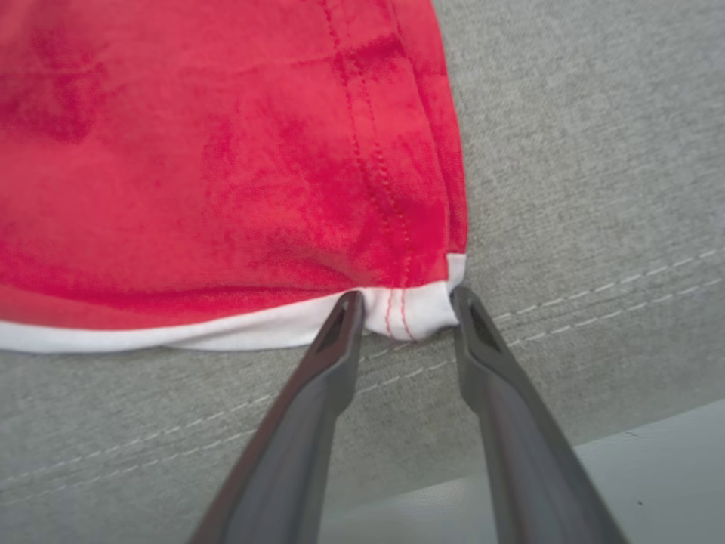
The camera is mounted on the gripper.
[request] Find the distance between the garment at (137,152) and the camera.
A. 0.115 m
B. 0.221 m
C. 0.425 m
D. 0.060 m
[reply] A.
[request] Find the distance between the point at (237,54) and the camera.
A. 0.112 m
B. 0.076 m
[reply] A.
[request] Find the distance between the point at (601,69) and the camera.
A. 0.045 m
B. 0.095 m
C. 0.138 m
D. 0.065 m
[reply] B.
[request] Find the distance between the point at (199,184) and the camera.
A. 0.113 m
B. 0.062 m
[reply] A.
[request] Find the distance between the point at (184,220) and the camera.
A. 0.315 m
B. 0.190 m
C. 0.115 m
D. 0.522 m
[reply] C.
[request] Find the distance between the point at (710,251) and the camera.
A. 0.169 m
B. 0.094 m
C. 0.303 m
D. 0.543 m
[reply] B.
